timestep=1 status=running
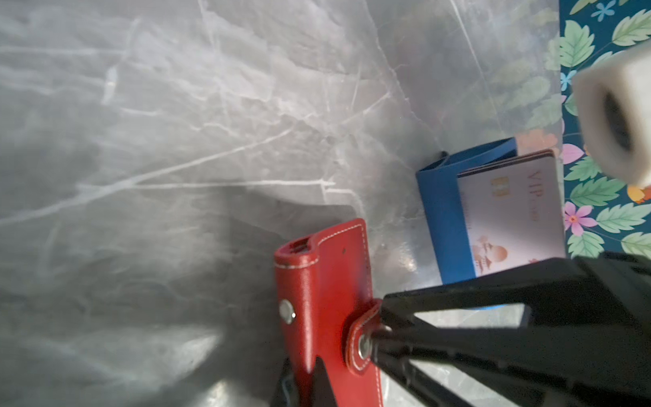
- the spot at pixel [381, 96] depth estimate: 16.4 cm
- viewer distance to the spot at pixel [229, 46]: 10.3 cm
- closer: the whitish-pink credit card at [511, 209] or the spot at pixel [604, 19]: the whitish-pink credit card at [511, 209]
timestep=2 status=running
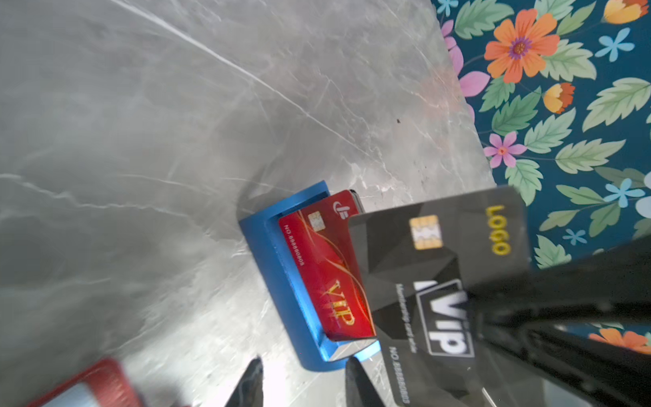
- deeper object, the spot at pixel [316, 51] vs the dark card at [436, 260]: the spot at pixel [316, 51]
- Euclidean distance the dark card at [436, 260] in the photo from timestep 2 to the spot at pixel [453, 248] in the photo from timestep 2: 0.7 cm
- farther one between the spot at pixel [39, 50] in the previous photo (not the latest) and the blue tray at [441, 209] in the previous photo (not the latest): the blue tray at [441, 209] in the previous photo (not the latest)
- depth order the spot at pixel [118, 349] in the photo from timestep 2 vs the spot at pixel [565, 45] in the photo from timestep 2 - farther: the spot at pixel [565, 45] in the photo from timestep 2
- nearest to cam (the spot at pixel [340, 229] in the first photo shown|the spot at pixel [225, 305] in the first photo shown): the spot at pixel [225, 305] in the first photo shown
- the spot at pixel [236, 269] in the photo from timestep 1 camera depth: 10.0 cm
